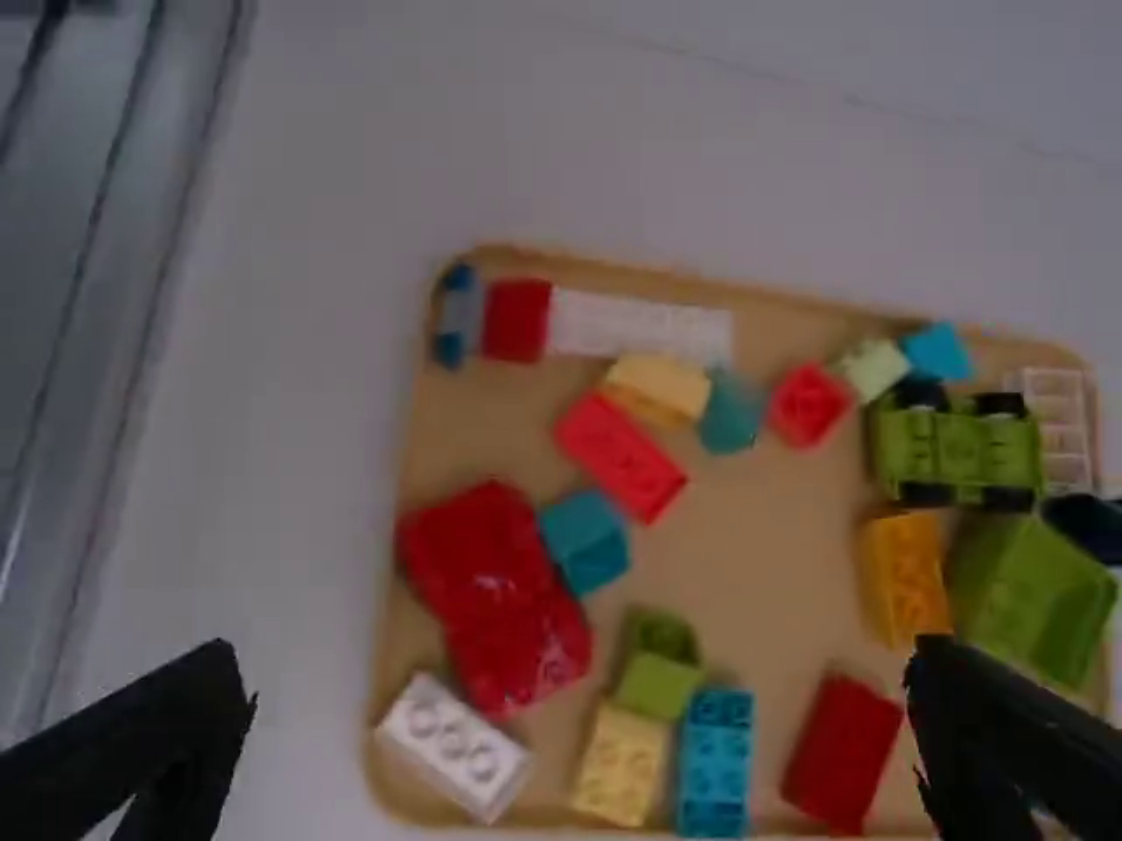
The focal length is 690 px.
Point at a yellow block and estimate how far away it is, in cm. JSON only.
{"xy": [621, 761], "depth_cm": 29.8}
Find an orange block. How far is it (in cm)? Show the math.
Pixel: (907, 577)
Endpoints: (898, 510), (906, 651)
Apparent size = √((906 - 898)² + (651 - 510)²) = 141 px
Real size ≈ 6.9 cm
Depth = focal length × real size / apparent size = 690 × 6.9 / 141 = 33.8 cm
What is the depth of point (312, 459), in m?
0.312
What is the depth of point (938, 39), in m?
0.423
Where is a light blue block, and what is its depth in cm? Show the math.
Pixel: (716, 761)
Endpoints: (675, 760), (750, 763)
Apparent size = √((750 - 675)² + (763 - 760)²) = 75 px
Real size ≈ 3.4 cm
Depth = focal length × real size / apparent size = 690 × 3.4 / 75 = 31.3 cm
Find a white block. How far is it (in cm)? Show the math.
Pixel: (451, 747)
Endpoints: (393, 704), (515, 799)
Apparent size = √((515 - 393)² + (799 - 704)²) = 155 px
Real size ≈ 6.7 cm
Depth = focal length × real size / apparent size = 690 × 6.7 / 155 = 29.8 cm
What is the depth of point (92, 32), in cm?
29.0
